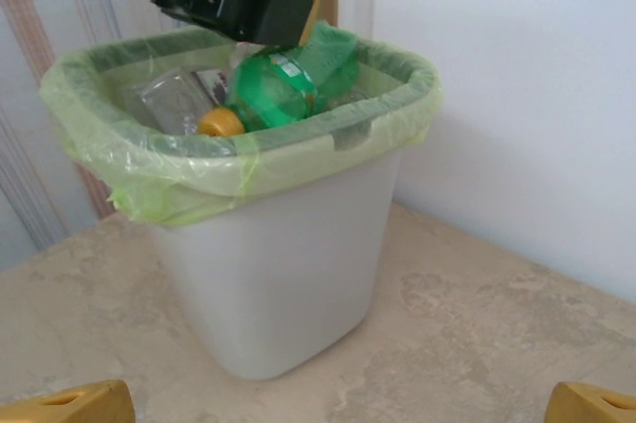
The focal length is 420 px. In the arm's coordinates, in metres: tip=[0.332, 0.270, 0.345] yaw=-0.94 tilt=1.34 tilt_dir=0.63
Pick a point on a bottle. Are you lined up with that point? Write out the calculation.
Bottle: pixel (280, 89)
Spot straight below the gripper: below the image
Error right in the image ~ -0.043 m
Error up in the image ~ 0.250 m
Image right, in the arm's axes = (cos(yaw), sin(yaw)) = (cos(-0.94), sin(-0.94)) = (0.590, -0.808)
Image up, in the arm's axes = (-sin(yaw), cos(yaw)) = (0.808, 0.590)
Move = error right * image right + error up * image up = -0.043 * (0.590, -0.808) + 0.250 * (0.808, 0.590) = (0.177, 0.182) m
Goal = tip + move = (0.332, 0.270) + (0.177, 0.182) = (0.509, 0.452) m
Distance to move = sqrt(0.177**2 + 0.182**2) = 0.254 m
Lined up (within 0.02 m)? 0.254 >= 0.02, so no
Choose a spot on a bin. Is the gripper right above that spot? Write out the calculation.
Bin: pixel (267, 221)
Spot straight below the gripper: below the image
Error right in the image ~ -0.048 m
Error up in the image ~ 0.180 m
Image right, in the arm's axes = (cos(yaw), sin(yaw)) = (cos(-0.94), sin(-0.94)) = (0.590, -0.808)
Image up, in the arm's axes = (-sin(yaw), cos(yaw)) = (0.808, 0.590)
Move = error right * image right + error up * image up = -0.048 * (0.590, -0.808) + 0.180 * (0.808, 0.590) = (0.117, 0.145) m
Goal = tip + move = (0.332, 0.270) + (0.117, 0.145) = (0.449, 0.415) m
Distance to move = sqrt(0.117**2 + 0.145**2) = 0.186 m
Lined up (within 0.02 m)? 0.186 >= 0.02, so no
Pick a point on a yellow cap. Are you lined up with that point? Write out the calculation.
Yellow cap: pixel (219, 122)
Spot straight below the gripper: below the image
Error right in the image ~ -0.082 m
Error up in the image ~ 0.221 m
Image right, in the arm's axes = (cos(yaw), sin(yaw)) = (cos(-0.94), sin(-0.94)) = (0.590, -0.808)
Image up, in the arm's axes = (-sin(yaw), cos(yaw)) = (0.808, 0.590)
Move = error right * image right + error up * image up = -0.082 * (0.590, -0.808) + 0.221 * (0.808, 0.590) = (0.130, 0.197) m
Goal = tip + move = (0.332, 0.270) + (0.130, 0.197) = (0.462, 0.467) m
Distance to move = sqrt(0.130**2 + 0.197**2) = 0.236 m
Lined up (within 0.02 m)? 0.236 >= 0.02, so no
